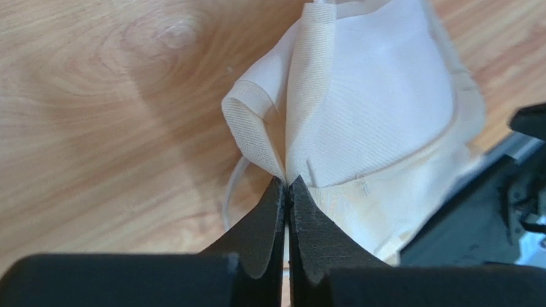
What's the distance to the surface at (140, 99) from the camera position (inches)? 6.3 inches
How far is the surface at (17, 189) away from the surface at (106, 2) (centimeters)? 7.5 centimeters
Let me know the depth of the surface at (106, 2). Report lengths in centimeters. 14.3 centimeters
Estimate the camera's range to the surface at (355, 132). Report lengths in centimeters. 15.4 centimeters
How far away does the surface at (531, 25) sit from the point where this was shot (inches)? 11.3 inches
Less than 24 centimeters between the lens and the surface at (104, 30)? yep
